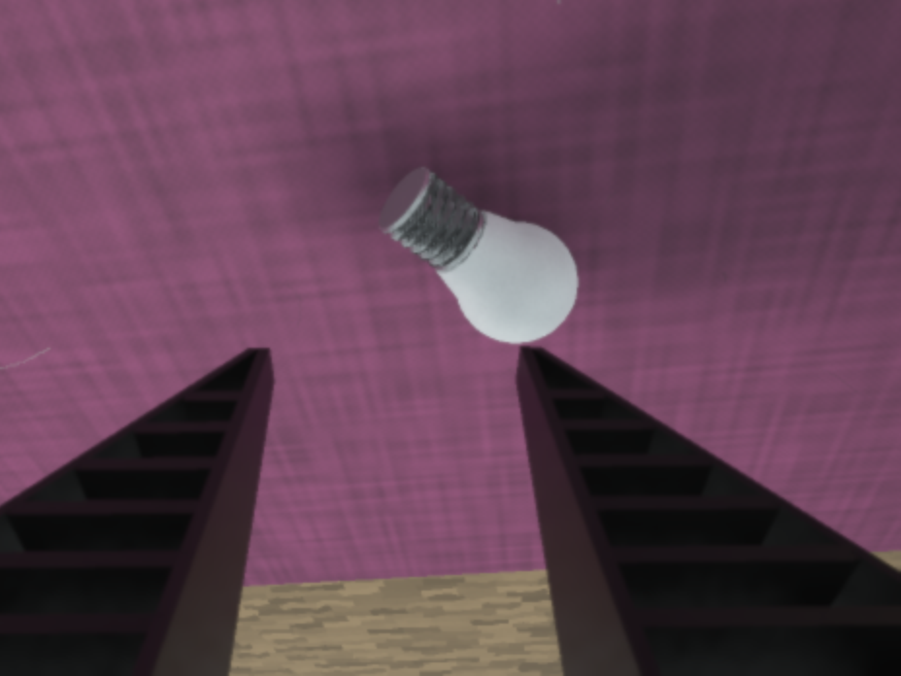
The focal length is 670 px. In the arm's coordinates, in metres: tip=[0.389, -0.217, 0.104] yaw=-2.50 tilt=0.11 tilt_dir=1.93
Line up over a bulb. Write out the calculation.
Bulb: at (484, 259)
Where the gripper would land: (403, 152)
Offset right in the image ≈ 0.018 m
Offset up in the image ≈ -0.013 m
Image right, in the arm's axes = (cos(yaw), sin(yaw)) = (cos(-2.50), sin(-2.50)) = (-0.801, -0.598)
Image up, in the arm's axes = (-sin(yaw), cos(yaw)) = (0.598, -0.801)
Move = offset right * image right + offset up * image up = 0.018 * (-0.801, -0.598) + (-0.013) * (0.598, -0.801) = (-0.022, 0.000) m
Target = tip + move = (0.389, -0.217) + (-0.022, 0.000) = (0.367, -0.217) m
Distance to move = sqrt((-0.022)^2 + 0.000^2) = 0.022 m
Already lined up (within 0.02 m)? 0.022 >= 0.02, so no
